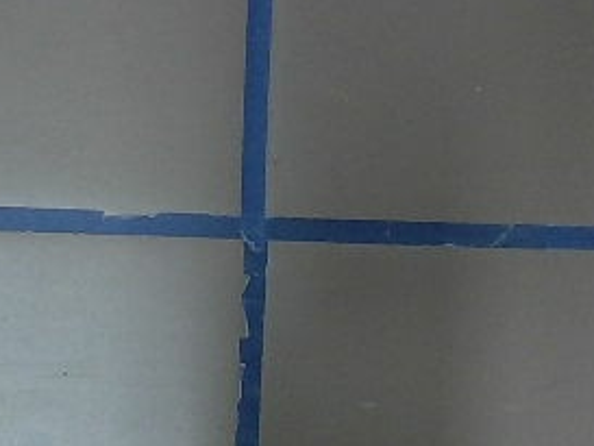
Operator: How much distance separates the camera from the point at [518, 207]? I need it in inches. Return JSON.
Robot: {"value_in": 17.0}
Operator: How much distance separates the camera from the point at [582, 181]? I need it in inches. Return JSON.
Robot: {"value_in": 17.1}
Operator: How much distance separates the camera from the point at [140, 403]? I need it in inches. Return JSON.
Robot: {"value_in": 16.7}
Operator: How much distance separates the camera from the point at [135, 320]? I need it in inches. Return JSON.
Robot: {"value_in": 16.6}
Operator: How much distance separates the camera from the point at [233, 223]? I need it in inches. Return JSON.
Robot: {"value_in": 16.7}
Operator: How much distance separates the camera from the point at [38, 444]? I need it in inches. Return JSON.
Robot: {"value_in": 16.6}
